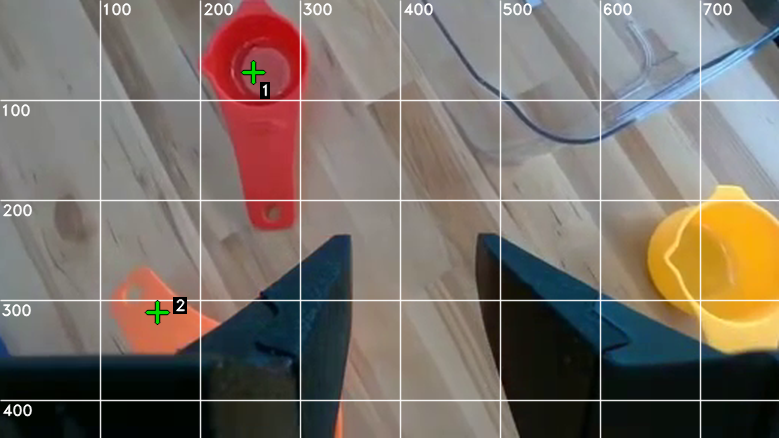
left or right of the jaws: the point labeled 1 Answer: left
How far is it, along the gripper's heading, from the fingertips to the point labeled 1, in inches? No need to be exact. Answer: 9
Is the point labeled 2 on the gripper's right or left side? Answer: left
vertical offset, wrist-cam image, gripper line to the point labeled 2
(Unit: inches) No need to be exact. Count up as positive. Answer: -4
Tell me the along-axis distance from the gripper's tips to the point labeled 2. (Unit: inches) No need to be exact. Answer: 4
